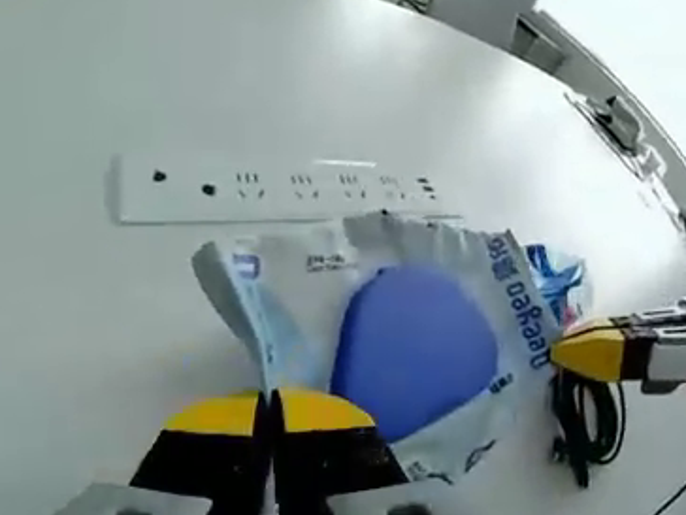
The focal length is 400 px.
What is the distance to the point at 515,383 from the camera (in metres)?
0.202

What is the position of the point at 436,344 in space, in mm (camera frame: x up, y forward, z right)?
(-39, 171, 42)

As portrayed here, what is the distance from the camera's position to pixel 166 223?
0.696 feet

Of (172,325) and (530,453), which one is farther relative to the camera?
(530,453)

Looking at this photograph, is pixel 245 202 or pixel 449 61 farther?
pixel 449 61

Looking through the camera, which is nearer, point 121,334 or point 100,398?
point 100,398

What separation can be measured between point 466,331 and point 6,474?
221mm

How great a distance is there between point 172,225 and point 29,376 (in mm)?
118

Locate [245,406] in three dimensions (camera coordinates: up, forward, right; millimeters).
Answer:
(-39, 95, -23)

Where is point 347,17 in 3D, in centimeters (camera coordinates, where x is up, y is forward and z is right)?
(38.1, 55.9, 2.1)

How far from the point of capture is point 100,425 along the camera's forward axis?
140mm

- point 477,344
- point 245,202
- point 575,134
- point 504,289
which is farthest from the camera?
point 575,134

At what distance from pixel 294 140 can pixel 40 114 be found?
200 mm

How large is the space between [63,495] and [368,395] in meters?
0.135

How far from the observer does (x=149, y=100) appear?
261 millimetres

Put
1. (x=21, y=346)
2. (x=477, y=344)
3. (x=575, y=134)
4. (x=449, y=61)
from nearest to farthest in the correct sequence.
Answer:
(x=21, y=346) < (x=477, y=344) < (x=449, y=61) < (x=575, y=134)

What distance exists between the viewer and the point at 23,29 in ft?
0.793

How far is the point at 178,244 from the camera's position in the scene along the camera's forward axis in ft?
0.686

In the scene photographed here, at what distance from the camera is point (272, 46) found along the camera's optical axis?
0.390 metres

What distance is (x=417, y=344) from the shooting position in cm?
16.4

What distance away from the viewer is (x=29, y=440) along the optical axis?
11.8 cm

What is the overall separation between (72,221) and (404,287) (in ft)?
0.584

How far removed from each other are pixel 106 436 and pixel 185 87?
0.269 m
